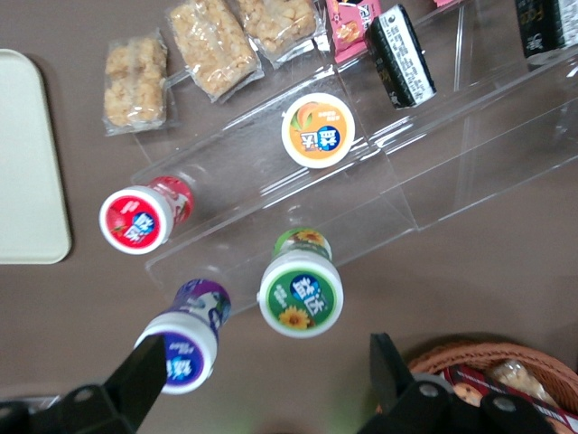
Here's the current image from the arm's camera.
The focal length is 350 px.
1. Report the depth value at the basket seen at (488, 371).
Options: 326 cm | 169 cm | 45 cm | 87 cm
45 cm
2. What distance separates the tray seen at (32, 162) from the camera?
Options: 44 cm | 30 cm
44 cm
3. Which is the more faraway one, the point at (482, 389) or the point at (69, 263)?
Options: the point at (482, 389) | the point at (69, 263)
the point at (69, 263)
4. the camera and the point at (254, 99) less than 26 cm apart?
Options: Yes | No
No
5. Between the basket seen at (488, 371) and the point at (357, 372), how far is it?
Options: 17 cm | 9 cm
17 cm
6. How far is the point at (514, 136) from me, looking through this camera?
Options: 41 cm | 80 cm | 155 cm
41 cm
